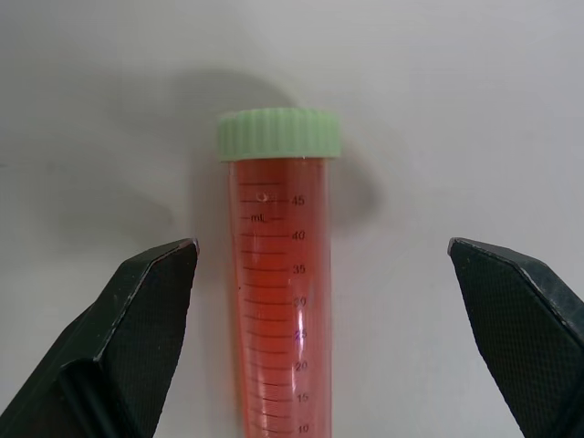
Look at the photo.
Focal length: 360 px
**Can you tell how far the green cap is from the camera?
A. 16.9 centimetres B. 31.6 centimetres C. 4.8 centimetres D. 9.0 centimetres**
D

**Quick check: width of the green cap, in centimetres?**
1.2 centimetres

**The length of the green cap is what?
A. 3.3 centimetres B. 7.0 centimetres C. 15.0 centimetres D. 1.5 centimetres**
A

